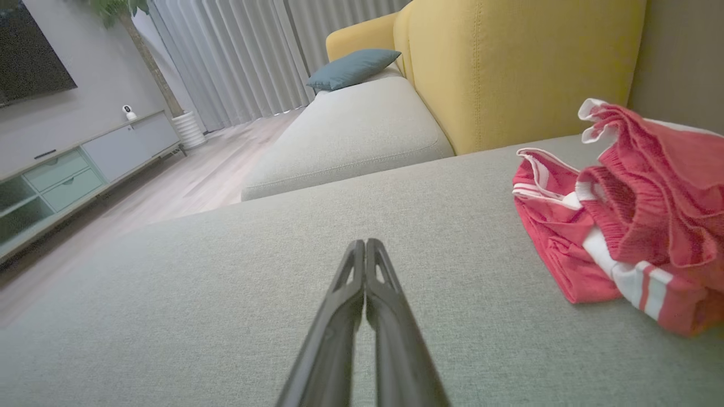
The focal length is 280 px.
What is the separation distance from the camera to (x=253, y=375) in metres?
0.222

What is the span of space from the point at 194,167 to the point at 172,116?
1.223 meters

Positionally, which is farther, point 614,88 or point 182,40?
point 182,40

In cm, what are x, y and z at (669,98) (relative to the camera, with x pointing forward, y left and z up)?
(43.4, -51.4, 21.5)

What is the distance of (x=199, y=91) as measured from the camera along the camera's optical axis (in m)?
3.631

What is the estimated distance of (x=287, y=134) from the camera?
969 millimetres

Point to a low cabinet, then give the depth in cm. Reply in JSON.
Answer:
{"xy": [73, 170], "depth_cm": 186.5}

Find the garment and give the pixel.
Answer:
[627,225]

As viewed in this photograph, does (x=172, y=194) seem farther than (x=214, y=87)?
No

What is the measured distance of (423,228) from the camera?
30.4 centimetres

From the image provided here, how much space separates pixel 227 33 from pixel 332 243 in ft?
13.246

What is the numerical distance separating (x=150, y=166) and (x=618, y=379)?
3799 mm

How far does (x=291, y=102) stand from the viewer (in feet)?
11.940

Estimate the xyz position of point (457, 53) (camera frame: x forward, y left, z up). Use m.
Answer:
(0.527, -0.182, 0.332)

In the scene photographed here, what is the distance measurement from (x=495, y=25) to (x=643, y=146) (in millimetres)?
402

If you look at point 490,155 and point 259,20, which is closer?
point 490,155

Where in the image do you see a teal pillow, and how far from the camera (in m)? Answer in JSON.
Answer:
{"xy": [353, 68], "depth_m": 1.575}

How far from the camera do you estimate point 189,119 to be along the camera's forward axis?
10.191 ft

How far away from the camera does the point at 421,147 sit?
0.643m

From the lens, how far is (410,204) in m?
0.349
